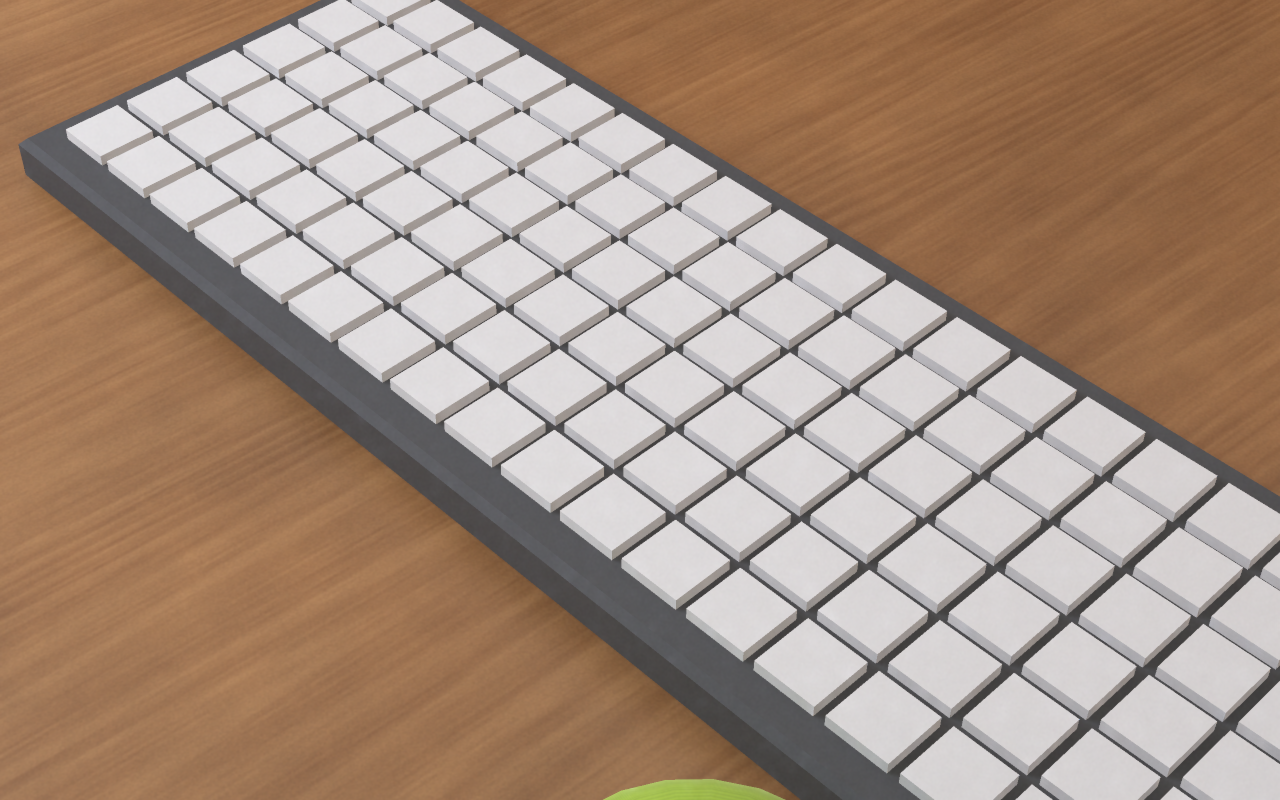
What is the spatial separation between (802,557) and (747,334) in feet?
0.232

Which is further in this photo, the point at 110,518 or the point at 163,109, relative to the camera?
the point at 163,109

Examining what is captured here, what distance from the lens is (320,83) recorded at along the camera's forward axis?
54.7 cm

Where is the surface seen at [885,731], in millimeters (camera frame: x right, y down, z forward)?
(48, 64, 392)

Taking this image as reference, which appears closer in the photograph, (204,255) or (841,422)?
(841,422)

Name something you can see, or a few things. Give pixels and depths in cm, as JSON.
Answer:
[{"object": "keyboard", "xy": [705, 415], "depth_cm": 45.5}]

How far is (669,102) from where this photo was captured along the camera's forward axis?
1.876 ft

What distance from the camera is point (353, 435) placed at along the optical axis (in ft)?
1.536

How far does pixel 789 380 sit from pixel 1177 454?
88 millimetres

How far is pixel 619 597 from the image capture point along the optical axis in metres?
0.419

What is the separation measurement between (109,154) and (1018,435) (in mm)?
244

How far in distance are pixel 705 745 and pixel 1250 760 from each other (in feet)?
0.348

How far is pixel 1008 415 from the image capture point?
1.507 feet

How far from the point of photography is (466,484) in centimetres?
44.2

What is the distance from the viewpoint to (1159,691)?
0.400 metres

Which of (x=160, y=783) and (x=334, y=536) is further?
(x=334, y=536)

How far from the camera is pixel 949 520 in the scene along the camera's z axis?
0.432 metres

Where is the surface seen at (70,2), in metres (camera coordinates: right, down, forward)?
(-0.170, -0.119, 0.605)
